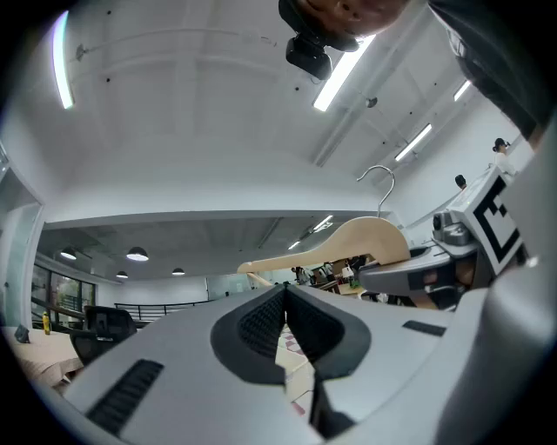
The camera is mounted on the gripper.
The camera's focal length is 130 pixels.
Which of the surface at <358, 130> and the surface at <237, 248> is at the greater distance from the camera? -> the surface at <237, 248>
Tell me how far it is between the surface at <358, 130> and the surface at <316, 107>. No need to be exact. -> 1.8m
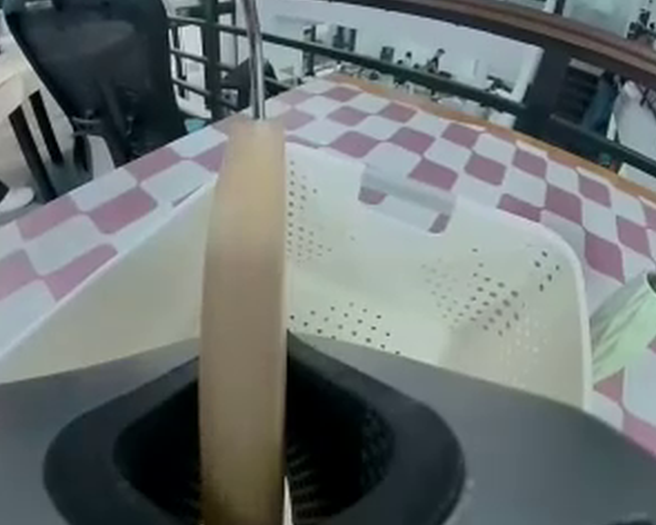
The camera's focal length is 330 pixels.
Which of the container at <439, 265> and the surface at <441, 183> is at the greater distance from the camera? -> the surface at <441, 183>
Tell me how far it is between the surface at <468, 174> and the surface at <156, 110>. No need to be exact. -> 0.6m
